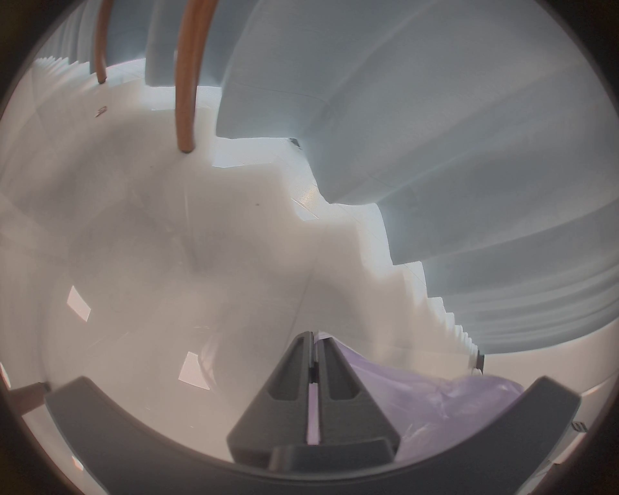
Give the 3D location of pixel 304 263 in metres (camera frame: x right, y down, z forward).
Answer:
(-0.008, 0.025, 0.260)

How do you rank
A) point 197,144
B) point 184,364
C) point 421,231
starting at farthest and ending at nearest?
point 421,231 > point 197,144 > point 184,364

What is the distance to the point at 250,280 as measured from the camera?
20.8 centimetres

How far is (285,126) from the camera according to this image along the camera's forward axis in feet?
0.731

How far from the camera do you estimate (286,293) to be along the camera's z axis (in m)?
0.232

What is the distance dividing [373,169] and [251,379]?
306 millimetres

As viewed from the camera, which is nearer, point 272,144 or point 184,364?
point 184,364

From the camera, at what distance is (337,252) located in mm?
305

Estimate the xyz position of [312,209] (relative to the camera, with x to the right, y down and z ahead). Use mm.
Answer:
(6, -68, 297)

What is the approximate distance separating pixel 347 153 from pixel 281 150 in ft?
0.508

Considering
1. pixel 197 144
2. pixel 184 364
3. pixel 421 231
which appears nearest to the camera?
pixel 184 364

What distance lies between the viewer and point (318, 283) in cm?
26.5

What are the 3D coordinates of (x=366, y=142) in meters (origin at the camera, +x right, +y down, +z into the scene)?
(0.069, -0.127, 0.175)

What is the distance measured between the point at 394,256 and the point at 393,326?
0.193m

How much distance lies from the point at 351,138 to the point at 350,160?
30mm

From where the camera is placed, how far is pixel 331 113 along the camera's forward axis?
0.668 ft

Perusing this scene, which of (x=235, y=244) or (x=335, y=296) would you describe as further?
(x=335, y=296)

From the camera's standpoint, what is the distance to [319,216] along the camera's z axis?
30.3 centimetres

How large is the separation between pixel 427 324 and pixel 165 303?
0.708 metres

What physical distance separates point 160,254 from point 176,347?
0.108 meters

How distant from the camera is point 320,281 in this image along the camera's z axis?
26.8cm

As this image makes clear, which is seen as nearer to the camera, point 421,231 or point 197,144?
point 197,144

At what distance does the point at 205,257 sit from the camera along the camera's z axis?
184mm
